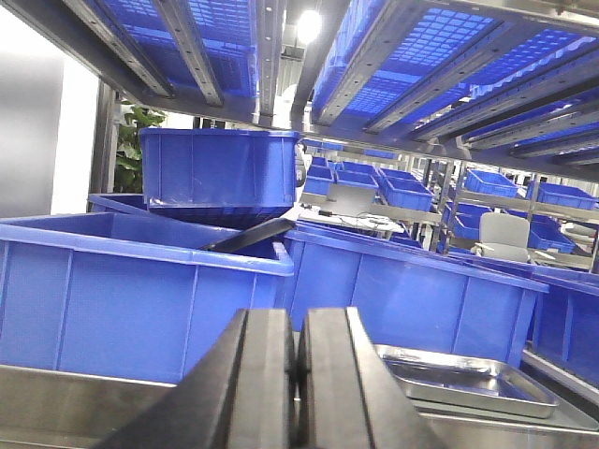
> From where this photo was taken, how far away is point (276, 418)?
3.0 in
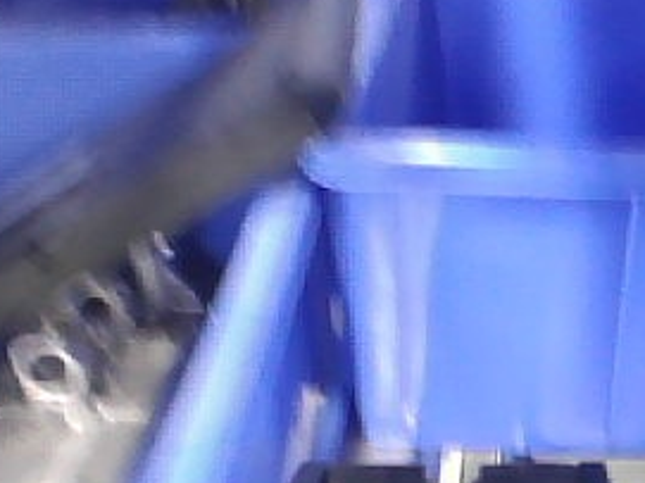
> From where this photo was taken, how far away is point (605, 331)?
20.7 in
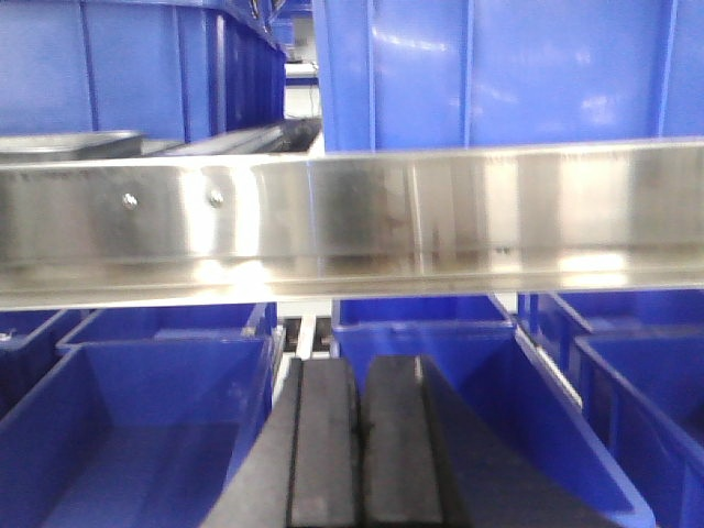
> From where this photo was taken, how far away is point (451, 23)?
14.2 in
